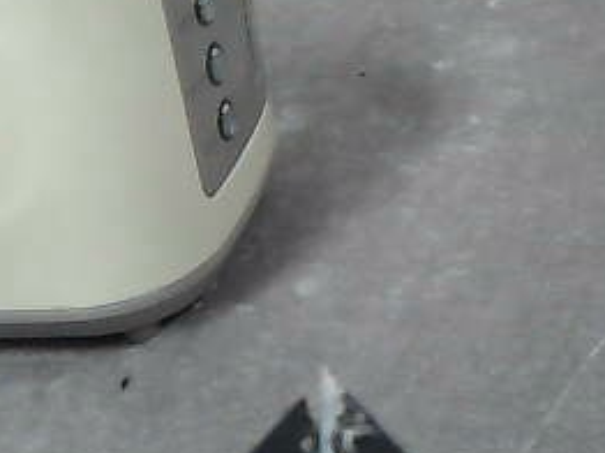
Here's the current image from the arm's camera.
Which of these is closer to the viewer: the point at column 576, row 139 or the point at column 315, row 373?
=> the point at column 315, row 373
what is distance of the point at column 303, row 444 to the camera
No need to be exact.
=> ~11 centimeters
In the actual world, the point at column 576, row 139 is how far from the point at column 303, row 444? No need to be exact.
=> ~35 centimeters
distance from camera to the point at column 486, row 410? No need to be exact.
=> ~31 centimeters
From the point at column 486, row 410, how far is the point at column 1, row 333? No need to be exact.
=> ~17 centimeters
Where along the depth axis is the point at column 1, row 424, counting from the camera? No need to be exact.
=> ~33 centimeters
